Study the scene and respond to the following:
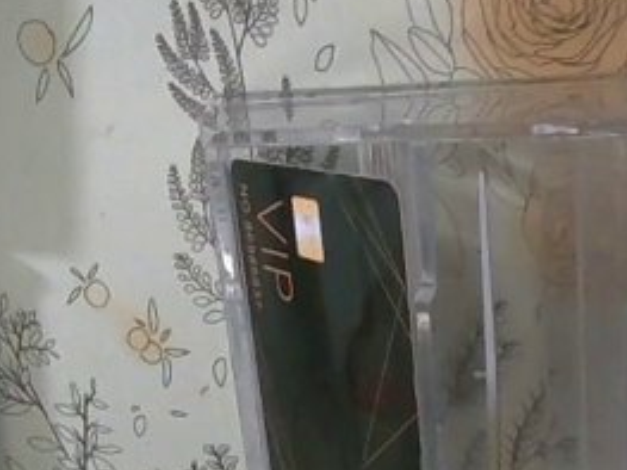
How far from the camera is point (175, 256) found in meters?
0.20

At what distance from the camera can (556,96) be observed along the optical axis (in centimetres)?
17.1

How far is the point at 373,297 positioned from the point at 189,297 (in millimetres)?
68

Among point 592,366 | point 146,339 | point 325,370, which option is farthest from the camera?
point 146,339

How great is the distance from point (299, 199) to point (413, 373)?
0.03 metres

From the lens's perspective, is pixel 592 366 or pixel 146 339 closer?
pixel 592 366

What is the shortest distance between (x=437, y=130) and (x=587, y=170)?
0.103ft

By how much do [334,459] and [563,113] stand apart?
0.245 ft

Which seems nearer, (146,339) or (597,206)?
(597,206)

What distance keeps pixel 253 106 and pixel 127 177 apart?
31 millimetres

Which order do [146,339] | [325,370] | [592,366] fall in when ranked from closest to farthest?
[325,370] < [592,366] < [146,339]

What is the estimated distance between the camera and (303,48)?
186 millimetres

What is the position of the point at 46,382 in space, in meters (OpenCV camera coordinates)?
(-0.058, 0.033, 0.218)

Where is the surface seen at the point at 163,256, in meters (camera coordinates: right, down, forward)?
(-0.030, 0.005, 0.203)

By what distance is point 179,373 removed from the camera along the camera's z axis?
8.22 inches

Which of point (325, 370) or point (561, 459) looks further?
point (561, 459)

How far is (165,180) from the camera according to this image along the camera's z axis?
7.84 inches

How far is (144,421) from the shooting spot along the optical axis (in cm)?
21.4

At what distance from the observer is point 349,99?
18.5 cm

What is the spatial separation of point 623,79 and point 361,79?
0.165ft

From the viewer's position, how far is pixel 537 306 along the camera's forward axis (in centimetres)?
18.0

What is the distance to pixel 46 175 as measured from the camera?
205 mm

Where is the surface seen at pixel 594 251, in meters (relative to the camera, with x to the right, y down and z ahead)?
(0.055, 0.003, 0.176)
